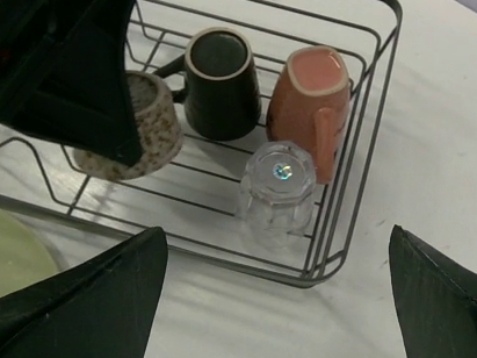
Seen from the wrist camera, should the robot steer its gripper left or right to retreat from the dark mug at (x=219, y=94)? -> right
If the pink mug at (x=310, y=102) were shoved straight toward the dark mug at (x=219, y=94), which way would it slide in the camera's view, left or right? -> left
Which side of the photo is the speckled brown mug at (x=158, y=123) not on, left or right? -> right
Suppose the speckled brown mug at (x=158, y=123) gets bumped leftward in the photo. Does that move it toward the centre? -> no
